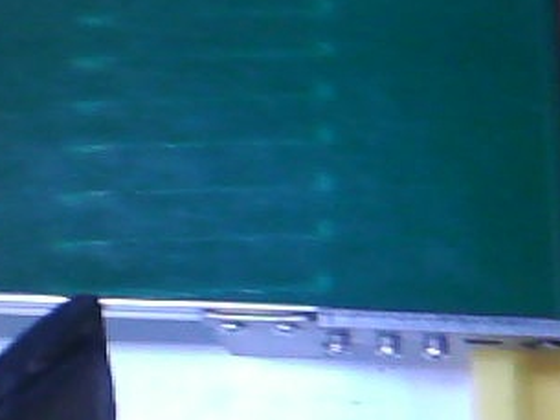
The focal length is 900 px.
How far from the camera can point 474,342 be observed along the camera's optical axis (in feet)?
0.883

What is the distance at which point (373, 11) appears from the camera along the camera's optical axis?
0.286 m

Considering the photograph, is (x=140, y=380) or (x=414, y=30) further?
(x=140, y=380)

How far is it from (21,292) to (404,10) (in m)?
0.143

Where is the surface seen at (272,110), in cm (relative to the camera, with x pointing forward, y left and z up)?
(28.0, 0.2, 3.1)

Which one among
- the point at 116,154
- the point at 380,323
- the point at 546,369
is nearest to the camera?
the point at 380,323

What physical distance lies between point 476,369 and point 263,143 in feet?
0.330

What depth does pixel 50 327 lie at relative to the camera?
0.353ft

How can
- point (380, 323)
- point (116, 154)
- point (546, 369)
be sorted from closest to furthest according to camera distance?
point (380, 323), point (116, 154), point (546, 369)

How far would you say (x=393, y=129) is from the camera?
0.902 ft

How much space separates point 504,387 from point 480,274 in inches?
2.00

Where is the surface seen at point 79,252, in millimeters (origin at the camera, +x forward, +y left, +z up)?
(273, 57, -12)

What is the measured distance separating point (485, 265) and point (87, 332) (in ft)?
0.570

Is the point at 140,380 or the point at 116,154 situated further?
the point at 140,380

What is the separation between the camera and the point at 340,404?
0.324 meters

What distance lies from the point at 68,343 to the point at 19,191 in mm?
185

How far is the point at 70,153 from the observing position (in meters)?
0.282

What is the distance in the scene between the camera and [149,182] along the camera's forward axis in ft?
0.910

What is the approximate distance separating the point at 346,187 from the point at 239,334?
0.180ft

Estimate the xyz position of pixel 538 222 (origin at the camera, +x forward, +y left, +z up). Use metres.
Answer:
(0.263, -0.076, -0.004)

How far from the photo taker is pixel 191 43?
0.947 ft

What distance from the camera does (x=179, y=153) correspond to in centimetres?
27.9

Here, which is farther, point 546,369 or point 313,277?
point 546,369
